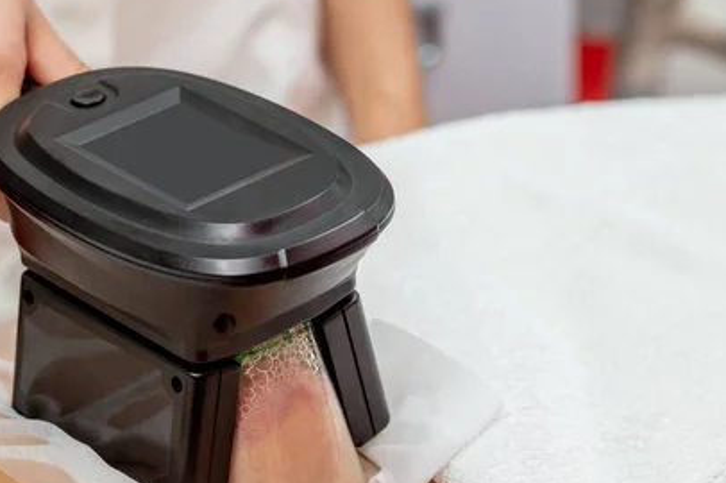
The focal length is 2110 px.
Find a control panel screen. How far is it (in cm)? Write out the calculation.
Location: (192, 151)
Edges: (81, 147), (306, 152)
Apparent span = sqrt((306 - 81)^2 + (152 - 147)^2) = 225 px
Actual span ≈ 9.3 cm
Distance = focal length * actual span / apparent span = 2110 * 9.3 / 225 = 87.2 cm
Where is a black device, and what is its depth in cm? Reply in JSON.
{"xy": [179, 265], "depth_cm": 80.4}
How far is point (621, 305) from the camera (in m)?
1.06
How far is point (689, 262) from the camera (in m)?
1.11
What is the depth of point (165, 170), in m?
0.85
